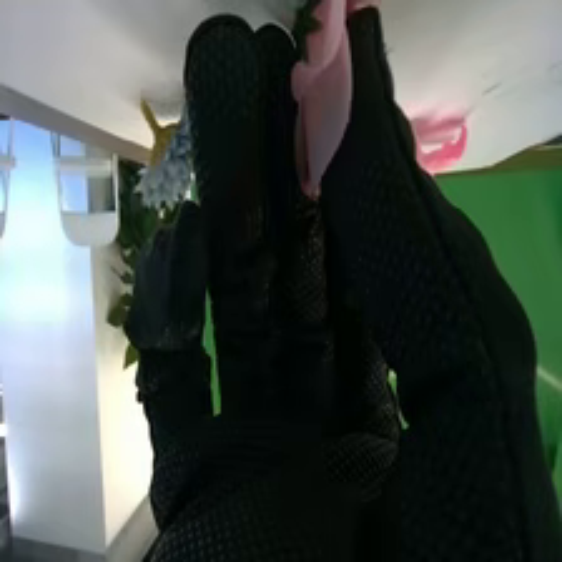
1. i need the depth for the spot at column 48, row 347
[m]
2.483m.
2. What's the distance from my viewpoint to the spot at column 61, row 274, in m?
2.447m.
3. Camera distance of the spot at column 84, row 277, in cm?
243.4cm.
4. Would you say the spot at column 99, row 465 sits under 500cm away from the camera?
Yes.
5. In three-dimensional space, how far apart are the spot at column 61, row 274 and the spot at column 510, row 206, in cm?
313.1cm.
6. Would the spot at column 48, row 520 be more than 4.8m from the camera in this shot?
No.
